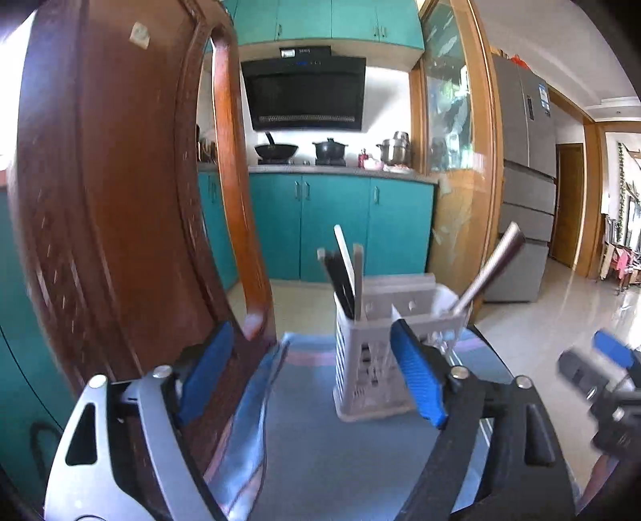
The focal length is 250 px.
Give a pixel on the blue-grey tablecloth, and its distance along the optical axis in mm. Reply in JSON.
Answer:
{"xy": [321, 449], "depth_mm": 214}

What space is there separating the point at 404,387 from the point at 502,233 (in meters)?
1.546

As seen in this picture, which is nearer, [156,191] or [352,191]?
[156,191]

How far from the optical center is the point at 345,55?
1413 mm

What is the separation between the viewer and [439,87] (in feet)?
3.794

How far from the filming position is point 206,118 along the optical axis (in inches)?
67.09

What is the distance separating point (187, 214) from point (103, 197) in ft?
0.269

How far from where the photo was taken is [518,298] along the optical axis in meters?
1.314

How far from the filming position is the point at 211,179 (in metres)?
1.130

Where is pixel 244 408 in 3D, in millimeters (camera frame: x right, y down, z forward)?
(-79, 181, 251)

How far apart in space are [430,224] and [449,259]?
350 mm

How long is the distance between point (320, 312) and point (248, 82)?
5.534 ft

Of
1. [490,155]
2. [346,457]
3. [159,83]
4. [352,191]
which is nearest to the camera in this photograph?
[159,83]

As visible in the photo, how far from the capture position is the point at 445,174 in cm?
125.4

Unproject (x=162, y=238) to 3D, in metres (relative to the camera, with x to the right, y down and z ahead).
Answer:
(-0.103, -0.014, 0.150)

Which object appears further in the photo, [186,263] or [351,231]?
[351,231]

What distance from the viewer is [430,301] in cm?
27.8

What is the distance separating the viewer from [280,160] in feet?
5.179

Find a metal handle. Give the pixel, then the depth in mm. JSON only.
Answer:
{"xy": [493, 269], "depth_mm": 196}

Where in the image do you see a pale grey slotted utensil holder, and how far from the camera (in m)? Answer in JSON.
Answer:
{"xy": [373, 361], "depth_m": 0.219}
